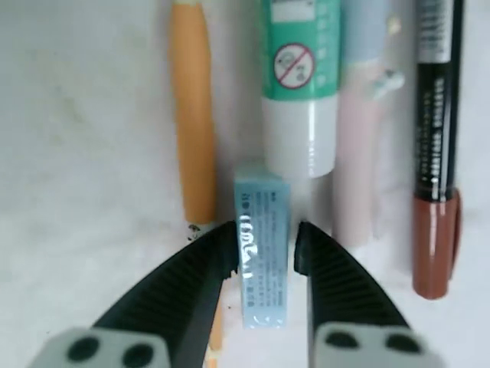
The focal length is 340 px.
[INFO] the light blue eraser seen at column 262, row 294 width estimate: 2.0 centimetres
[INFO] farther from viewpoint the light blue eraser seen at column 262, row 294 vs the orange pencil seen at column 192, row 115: The light blue eraser
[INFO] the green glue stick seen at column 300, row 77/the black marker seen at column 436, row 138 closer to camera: The green glue stick
